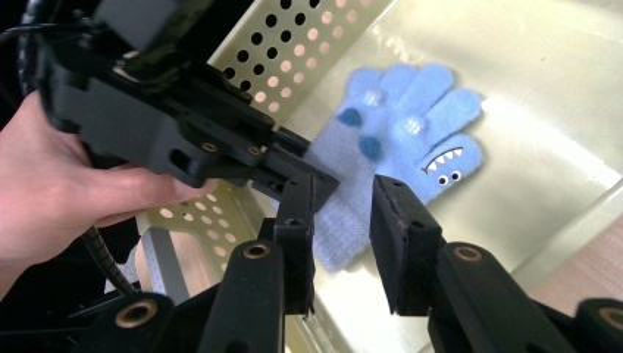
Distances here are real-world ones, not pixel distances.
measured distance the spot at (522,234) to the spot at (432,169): 5.2 cm
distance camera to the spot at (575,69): 16.4 cm
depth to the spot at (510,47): 18.7 cm
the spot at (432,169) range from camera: 17.4 cm
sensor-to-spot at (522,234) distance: 15.5 cm
